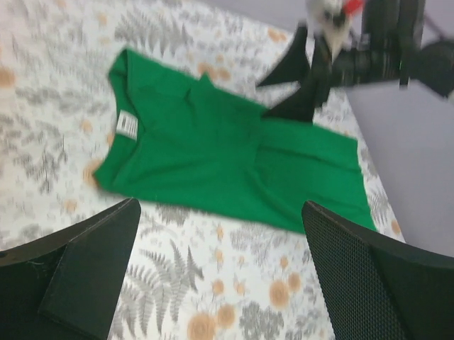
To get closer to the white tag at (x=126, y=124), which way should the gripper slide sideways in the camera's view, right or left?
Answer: left
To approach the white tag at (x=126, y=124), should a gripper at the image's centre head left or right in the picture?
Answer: left
